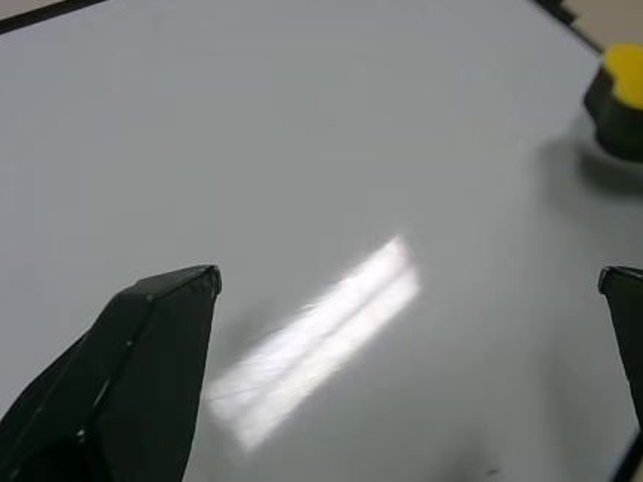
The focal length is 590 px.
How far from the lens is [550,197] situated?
183 millimetres

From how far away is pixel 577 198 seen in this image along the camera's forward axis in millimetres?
185

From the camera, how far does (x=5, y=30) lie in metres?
0.173

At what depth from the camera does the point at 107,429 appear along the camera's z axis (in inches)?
2.49

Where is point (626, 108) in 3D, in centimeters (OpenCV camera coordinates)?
(8.4, -3.7, 15.5)

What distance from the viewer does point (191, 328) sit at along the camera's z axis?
0.300 feet

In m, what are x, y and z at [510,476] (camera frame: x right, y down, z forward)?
(0.042, 0.053, 0.127)

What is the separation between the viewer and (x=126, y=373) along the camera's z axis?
0.067 meters

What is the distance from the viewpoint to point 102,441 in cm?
6.2

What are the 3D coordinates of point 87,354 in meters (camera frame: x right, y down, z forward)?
(-0.027, 0.013, 0.069)

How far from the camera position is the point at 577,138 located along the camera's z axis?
0.651 ft

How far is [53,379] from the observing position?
0.067 metres

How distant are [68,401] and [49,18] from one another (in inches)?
5.98

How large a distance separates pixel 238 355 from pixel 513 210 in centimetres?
9.7
